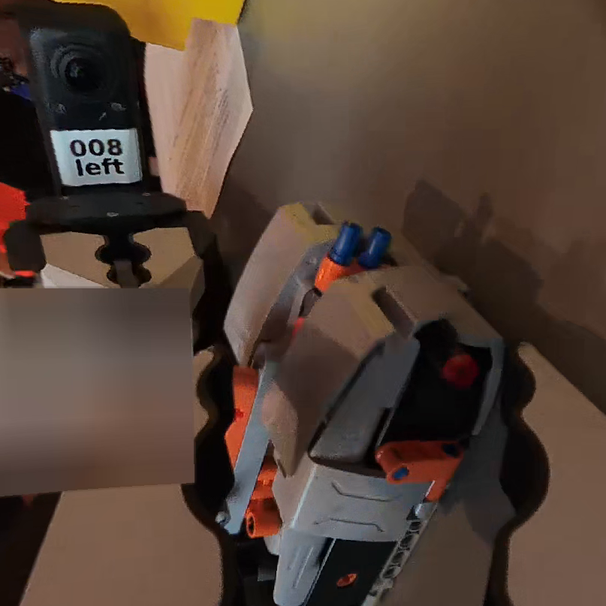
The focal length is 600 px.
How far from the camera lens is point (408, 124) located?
20.6 cm

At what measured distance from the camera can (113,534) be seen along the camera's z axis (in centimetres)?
8.2

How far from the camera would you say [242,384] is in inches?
6.19

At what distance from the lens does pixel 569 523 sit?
0.077 m

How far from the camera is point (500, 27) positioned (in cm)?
16.8

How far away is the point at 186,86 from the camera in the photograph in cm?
47.7

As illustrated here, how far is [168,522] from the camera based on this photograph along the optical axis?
0.275 feet

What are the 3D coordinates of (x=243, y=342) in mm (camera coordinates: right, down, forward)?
(-15, 12, 166)

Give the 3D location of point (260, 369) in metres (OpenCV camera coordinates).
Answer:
(-0.010, 0.019, 0.159)

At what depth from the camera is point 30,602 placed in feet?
0.239

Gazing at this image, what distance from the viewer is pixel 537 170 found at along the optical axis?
150 mm
